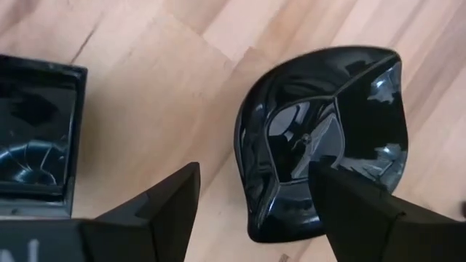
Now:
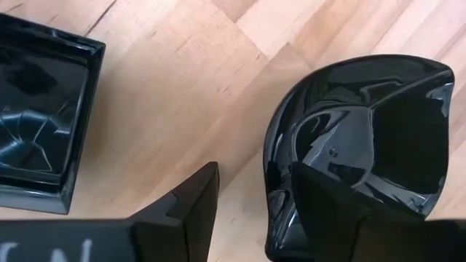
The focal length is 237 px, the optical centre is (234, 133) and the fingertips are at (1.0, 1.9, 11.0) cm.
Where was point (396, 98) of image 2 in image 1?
[354, 85]
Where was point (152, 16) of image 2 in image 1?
[127, 39]
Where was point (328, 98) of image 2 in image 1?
[291, 92]
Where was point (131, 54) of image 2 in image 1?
[113, 74]
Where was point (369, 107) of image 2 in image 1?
[333, 95]
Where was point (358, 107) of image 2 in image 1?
[323, 96]
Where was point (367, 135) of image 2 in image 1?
[335, 121]
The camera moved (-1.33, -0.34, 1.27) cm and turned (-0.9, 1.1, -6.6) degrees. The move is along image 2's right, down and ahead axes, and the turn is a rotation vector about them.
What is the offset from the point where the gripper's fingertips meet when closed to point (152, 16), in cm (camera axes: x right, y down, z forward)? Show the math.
In image 1: (127, 39)
Lens distortion: small
Without the rotation = (127, 39) rotated by (0.9, -1.1, 6.6) degrees = (133, 22)
Shift in x = 133 - 152 = -19 px
Pixels from centre = 133 - 234 = -101 px
Depth = (focal length × move right - pixels from centre × move ahead) / shift = (237 × (-1.33) - (-101) × 1.27) / (-19) = (-315.21 - (-128.27)) / (-19) = -186.94 / (-19) = 9.8 cm
Right of the camera = (x - centre x) × depth / focal length = (152 - 234) × 9.8 / 237 = -3.4 cm
Down from the camera = (y - centre y) × depth / focal length = (16 - 133) × 9.8 / 237 = -4.8 cm
From the fingertips = (right, down, depth) - fingertips = (-3.4, -4.8, 9.8) - (1.0, 1.9, 11.0) = (-4.4, -6.7, -1.2) cm
Between the fingers? no
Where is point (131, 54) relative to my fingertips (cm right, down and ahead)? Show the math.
In image 1: (113, 74)
Lens distortion: small
Without the rotation = (113, 74) rotated by (0.9, -1.1, 6.6) degrees = (115, 55)
Shift in x = 115 - 131 = -16 px
Pixels from centre = 115 - 234 = -119 px
Depth = (focal length × move right - pixels from centre × move ahead) / shift = (237 × (-1.33) - (-119) × 1.27) / (-16) = (-315.21 - (-151.13)) / (-16) = -164.08 / (-16) = 10.3 cm
Right of the camera = (x - centre x) × depth / focal length = (131 - 234) × 10.3 / 237 = -4.5 cm
Down from the camera = (y - centre y) × depth / focal length = (54 - 133) × 10.3 / 237 = -3.4 cm
From the fingertips = (right, down, depth) - fingertips = (-4.5, -3.4, 10.3) - (1.0, 1.9, 11.0) = (-5.5, -5.3, -0.7) cm
Between the fingers? no
